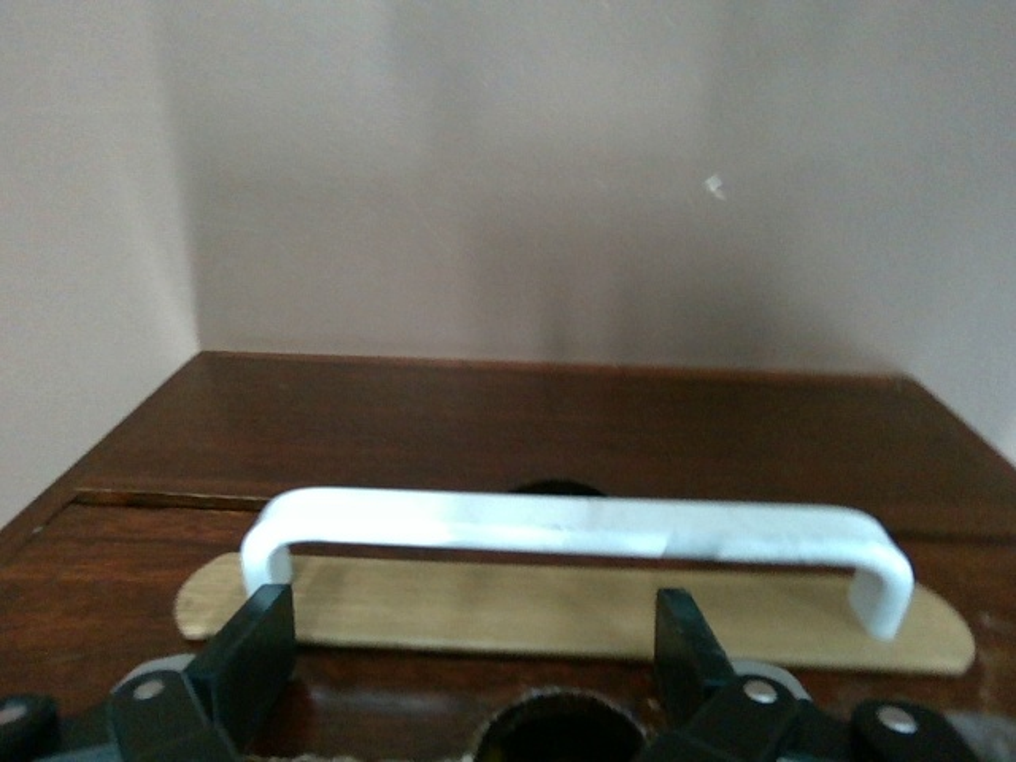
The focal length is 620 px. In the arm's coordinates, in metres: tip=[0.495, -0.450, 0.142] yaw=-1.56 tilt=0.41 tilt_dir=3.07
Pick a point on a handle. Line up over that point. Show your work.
Handle: at (629, 527)
Spot straight below the gripper: (474, 620)
Error right in the image ~ 0.038 m
Error up in the image ~ 0.033 m
Image right, in the arm's axes = (cos(yaw), sin(yaw)) = (cos(-1.56), sin(-1.56)) = (0.011, -1.000)
Image up, in the arm's axes = (-sin(yaw), cos(yaw)) = (1.000, 0.011)
Move = error right * image right + error up * image up = 0.038 * (0.011, -1.000) + 0.033 * (1.000, 0.011) = (0.033, -0.038) m
Target = tip + move = (0.495, -0.450) + (0.033, -0.038) = (0.528, -0.488) m
Distance to move = sqrt(0.033**2 + (-0.038)**2) = 0.050 m
Lined up already (within 0.02 m)? 0.050 >= 0.02, so no
